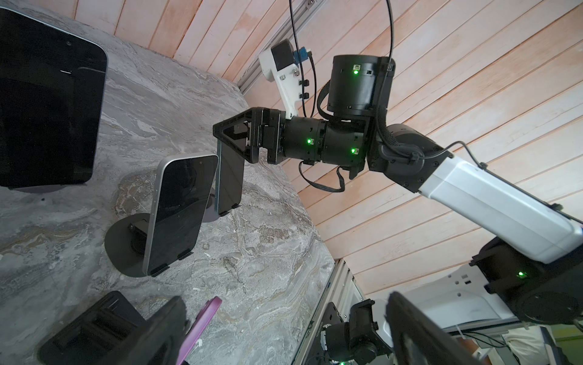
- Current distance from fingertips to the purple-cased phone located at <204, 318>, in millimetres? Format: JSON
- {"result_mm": 100}
